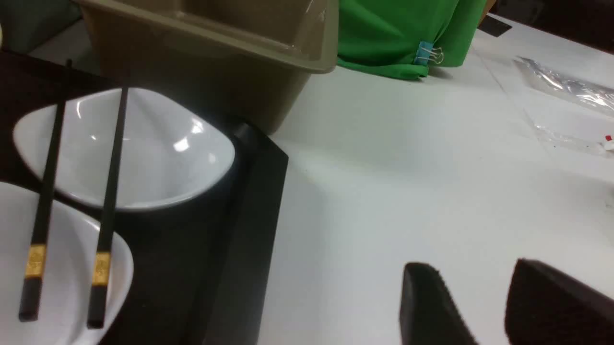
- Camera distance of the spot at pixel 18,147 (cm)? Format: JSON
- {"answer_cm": 27}
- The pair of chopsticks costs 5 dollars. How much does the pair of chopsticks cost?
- The pair of chopsticks costs 5 dollars.
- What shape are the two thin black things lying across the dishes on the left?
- They are long, straight and slender, like sticks.
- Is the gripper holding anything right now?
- No, nothing visible
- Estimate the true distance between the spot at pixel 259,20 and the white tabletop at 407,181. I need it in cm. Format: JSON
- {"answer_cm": 32}
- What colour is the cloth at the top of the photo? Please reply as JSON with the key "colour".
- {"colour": "green"}
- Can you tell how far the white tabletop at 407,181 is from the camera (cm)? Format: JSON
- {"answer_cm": 43}
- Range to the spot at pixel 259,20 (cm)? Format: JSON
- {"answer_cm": 59}
